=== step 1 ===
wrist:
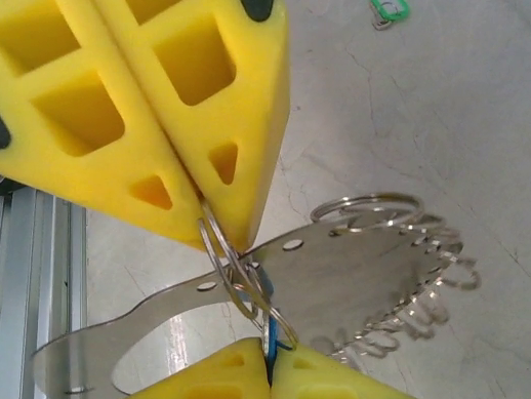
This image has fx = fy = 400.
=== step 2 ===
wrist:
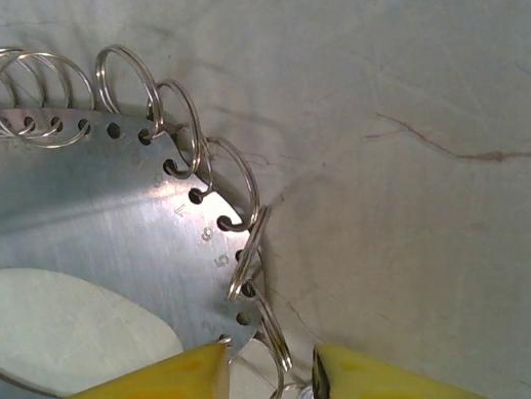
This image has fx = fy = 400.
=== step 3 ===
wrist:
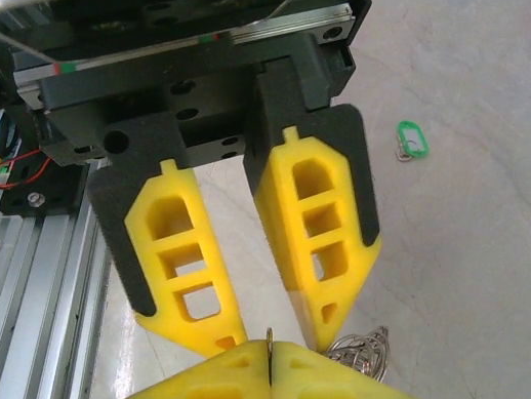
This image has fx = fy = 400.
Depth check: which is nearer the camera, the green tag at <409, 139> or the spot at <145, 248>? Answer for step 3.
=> spot at <145, 248>
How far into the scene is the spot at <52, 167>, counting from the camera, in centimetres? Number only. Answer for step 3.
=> 36.7
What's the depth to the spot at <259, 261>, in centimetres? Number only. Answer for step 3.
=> 32.0
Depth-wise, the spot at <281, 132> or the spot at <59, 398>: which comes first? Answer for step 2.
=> spot at <281, 132>
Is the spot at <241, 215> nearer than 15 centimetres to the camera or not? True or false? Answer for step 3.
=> False.
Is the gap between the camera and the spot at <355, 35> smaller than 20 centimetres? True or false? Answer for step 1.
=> False.
